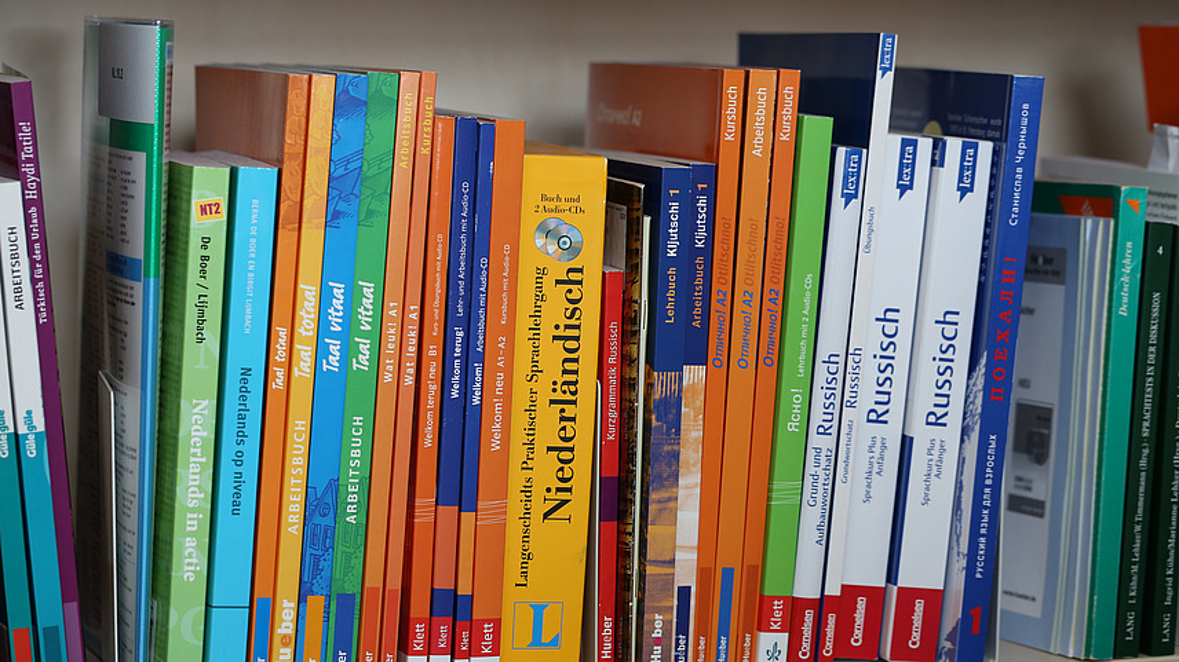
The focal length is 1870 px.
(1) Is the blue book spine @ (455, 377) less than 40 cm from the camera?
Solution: no
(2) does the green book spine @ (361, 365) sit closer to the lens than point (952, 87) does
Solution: yes
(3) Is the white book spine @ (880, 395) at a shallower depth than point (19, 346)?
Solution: no
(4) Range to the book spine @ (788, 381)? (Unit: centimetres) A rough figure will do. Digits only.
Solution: 93
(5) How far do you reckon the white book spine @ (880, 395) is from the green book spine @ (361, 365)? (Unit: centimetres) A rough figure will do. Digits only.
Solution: 27
